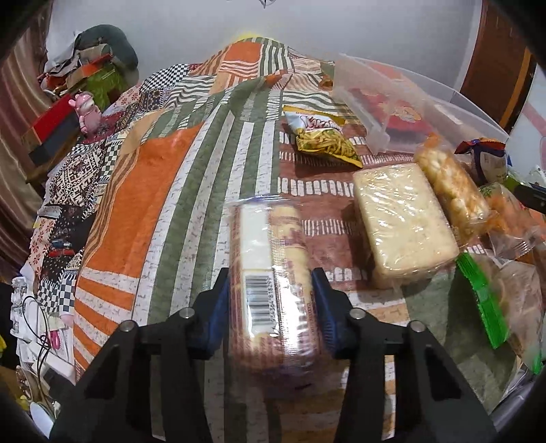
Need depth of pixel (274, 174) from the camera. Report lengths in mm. about 174 millimetres
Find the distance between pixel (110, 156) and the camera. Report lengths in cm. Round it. about 42 centimetres
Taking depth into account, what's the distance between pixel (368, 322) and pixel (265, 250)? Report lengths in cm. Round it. about 6 centimetres
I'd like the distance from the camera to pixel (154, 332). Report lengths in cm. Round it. about 6 centimetres
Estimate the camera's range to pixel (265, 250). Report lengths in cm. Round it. about 11 centimetres
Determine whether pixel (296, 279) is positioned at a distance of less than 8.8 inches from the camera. yes
